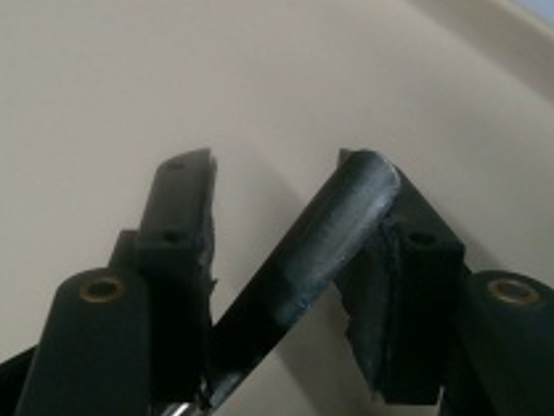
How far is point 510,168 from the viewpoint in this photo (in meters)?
0.128

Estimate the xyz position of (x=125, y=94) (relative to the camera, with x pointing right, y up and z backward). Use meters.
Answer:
(-0.042, 0.032, -0.155)

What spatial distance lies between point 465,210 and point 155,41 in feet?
0.313

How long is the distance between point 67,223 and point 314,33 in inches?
3.19

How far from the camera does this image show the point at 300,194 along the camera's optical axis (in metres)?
0.134

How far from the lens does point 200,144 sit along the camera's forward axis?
5.67 inches

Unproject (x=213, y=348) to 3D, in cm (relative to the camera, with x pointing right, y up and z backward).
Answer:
(-0.9, -2.0, -8.1)

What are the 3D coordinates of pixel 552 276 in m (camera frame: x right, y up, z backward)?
(0.053, -0.013, -0.118)

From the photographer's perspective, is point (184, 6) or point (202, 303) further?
point (184, 6)

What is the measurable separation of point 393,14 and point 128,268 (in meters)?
0.107

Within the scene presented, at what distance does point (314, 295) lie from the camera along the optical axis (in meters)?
0.080

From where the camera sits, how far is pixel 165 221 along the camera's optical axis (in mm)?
79

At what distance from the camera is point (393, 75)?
142mm

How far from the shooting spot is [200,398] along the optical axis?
0.080 metres

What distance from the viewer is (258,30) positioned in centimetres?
15.6

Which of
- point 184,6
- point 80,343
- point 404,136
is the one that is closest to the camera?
point 80,343

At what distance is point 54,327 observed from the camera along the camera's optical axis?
0.207 ft

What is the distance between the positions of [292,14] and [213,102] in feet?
0.110

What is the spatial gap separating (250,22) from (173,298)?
104 mm

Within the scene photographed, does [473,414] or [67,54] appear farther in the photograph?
[67,54]

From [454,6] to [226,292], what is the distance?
8.7cm

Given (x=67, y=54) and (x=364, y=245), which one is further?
(x=67, y=54)

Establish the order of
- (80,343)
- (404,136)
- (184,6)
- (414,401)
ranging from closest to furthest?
1. (80,343)
2. (414,401)
3. (404,136)
4. (184,6)
